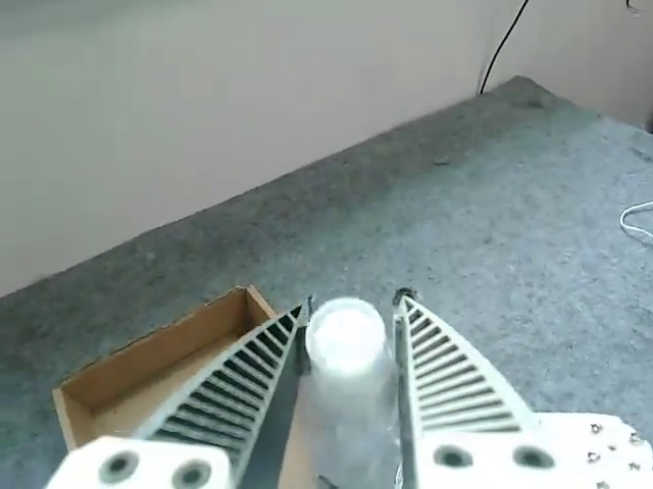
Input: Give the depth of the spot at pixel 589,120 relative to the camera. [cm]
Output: About 58.4 cm.
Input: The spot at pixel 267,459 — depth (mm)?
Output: About 94 mm.
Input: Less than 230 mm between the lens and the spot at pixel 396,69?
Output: No.
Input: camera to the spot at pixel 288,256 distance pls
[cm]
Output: About 44.2 cm.
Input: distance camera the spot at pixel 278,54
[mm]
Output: About 452 mm.
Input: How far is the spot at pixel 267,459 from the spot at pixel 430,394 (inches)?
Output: About 1.4 in.
